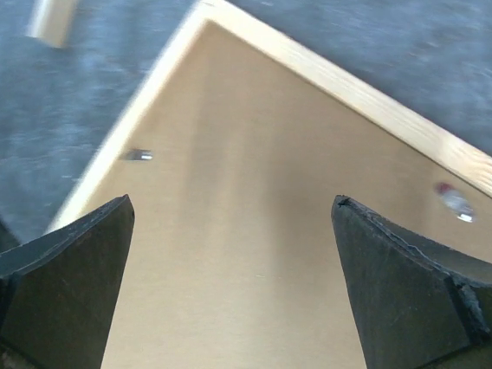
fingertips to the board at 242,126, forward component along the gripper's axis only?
around 8.9 cm

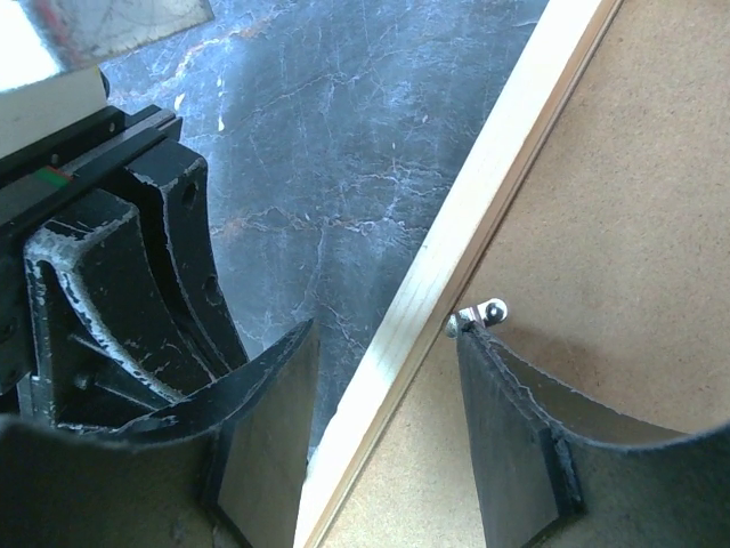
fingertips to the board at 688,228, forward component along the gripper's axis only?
around 1.0 cm

